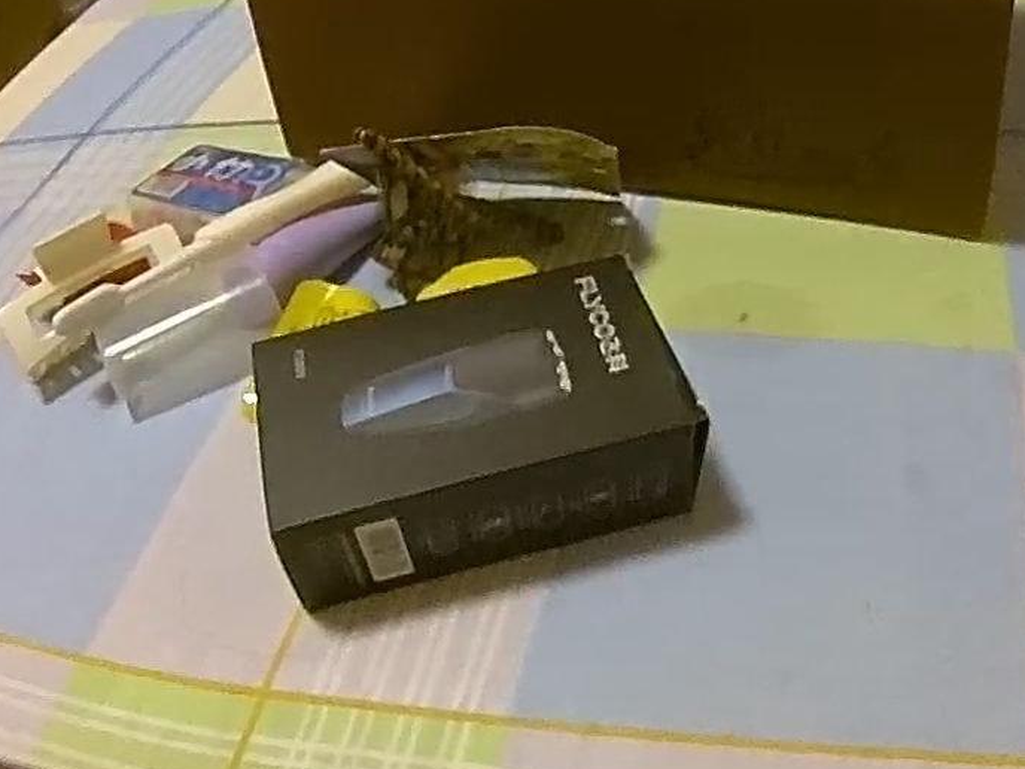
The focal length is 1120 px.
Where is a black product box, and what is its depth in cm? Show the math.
Pixel: (475, 432)
Edges: (262, 485), (683, 370)
Size in the image = √((683 − 262)² + (485 − 370)²) = 436 px
Physical size ≈ 12.8 cm
Distance from the camera = focal length × physical size / size in the image = 1120 × 12.8 / 436 = 32.9 cm
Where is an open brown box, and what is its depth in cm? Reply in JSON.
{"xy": [638, 20], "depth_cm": 40.8}
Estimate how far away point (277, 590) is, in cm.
33.9
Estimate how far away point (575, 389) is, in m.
0.327
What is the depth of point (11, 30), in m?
1.244
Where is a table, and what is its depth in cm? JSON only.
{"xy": [936, 541], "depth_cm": 33.6}
